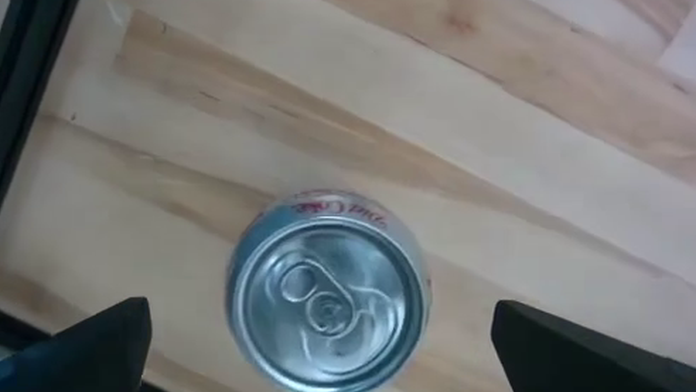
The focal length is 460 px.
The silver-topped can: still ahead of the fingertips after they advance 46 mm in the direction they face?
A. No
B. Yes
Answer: A
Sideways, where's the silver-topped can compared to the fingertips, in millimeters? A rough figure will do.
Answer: 3 mm right.
